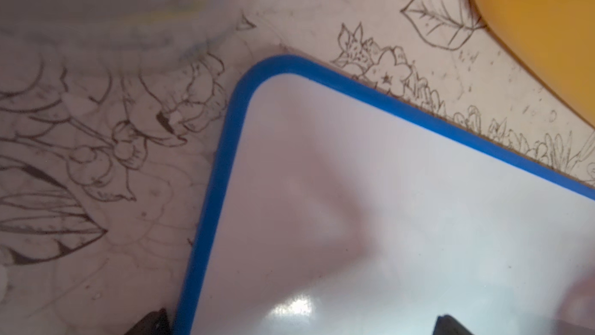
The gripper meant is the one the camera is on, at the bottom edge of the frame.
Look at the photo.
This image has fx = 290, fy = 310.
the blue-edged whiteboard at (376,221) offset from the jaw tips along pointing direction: 3.2 cm
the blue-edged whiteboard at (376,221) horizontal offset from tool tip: right by 3.0 cm
